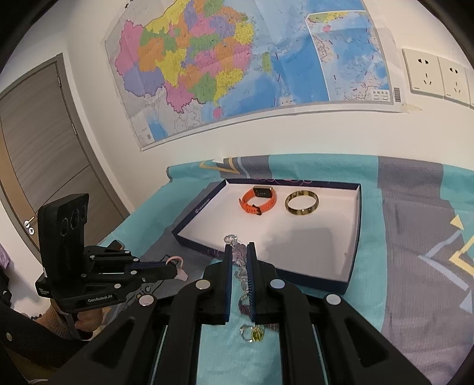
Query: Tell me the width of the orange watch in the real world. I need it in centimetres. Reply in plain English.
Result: The estimated width of the orange watch is 6.9 cm.
